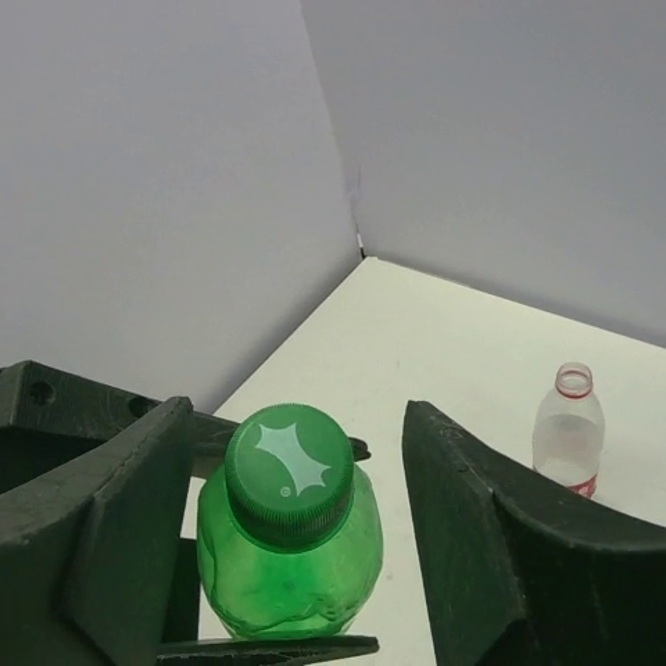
If this photo were mirrored left-to-right, would the green cap at (289, 451) then appear to the right of the bottle at (570, 422)? yes
Is it true that the bottle at (570, 422) is anywhere but the left half of the image? yes
